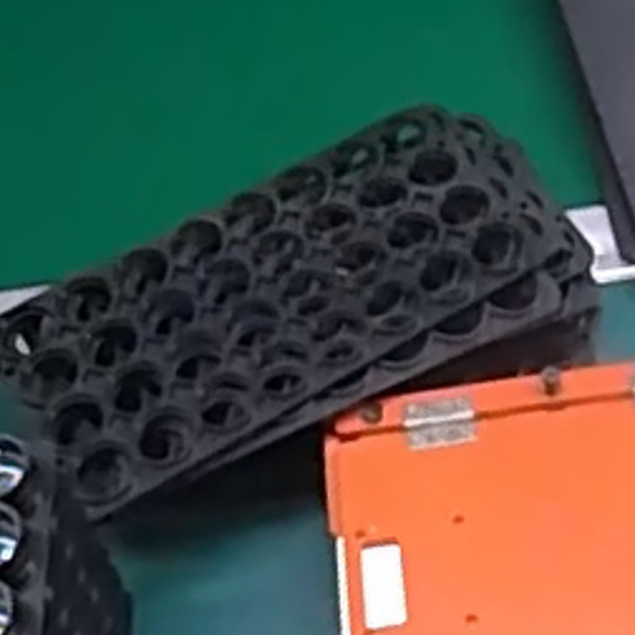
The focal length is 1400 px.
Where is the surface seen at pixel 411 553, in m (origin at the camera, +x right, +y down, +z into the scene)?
(0.033, 0.079, 0.486)

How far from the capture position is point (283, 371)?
0.520 m

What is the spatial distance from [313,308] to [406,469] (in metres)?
0.072

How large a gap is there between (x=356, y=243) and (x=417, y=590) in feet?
0.455

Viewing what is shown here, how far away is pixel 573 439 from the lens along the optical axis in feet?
1.639

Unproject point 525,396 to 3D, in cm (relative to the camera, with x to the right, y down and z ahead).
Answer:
(7.6, 2.9, 51.4)

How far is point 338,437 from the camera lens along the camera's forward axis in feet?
1.702

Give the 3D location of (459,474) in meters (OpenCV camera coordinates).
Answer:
(0.051, 0.055, 0.501)

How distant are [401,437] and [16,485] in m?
0.141

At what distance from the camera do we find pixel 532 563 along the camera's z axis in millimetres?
477

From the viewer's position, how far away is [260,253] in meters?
0.550

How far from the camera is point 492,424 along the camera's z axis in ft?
1.671

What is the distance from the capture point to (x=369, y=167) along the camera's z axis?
0.569 meters

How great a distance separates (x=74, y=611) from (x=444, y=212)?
0.199 meters

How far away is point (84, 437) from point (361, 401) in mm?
98

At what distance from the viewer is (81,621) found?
48.1 centimetres

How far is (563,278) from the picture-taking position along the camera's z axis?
0.541 m
